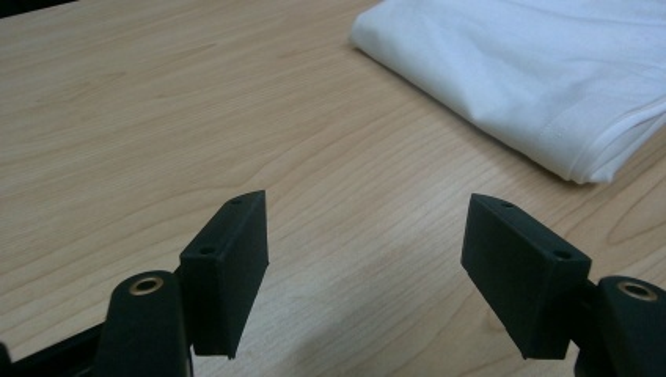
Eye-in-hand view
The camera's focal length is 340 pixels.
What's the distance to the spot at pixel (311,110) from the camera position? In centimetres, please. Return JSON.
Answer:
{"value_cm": 21.2}
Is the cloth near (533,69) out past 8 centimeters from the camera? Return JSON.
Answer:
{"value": true}
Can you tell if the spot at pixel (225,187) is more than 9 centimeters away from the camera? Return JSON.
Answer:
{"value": true}
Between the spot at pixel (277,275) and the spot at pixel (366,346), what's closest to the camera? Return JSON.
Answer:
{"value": "spot at pixel (366,346)"}
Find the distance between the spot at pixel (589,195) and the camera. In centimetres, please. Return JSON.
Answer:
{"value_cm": 15.6}
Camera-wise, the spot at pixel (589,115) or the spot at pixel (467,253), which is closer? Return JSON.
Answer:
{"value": "spot at pixel (467,253)"}
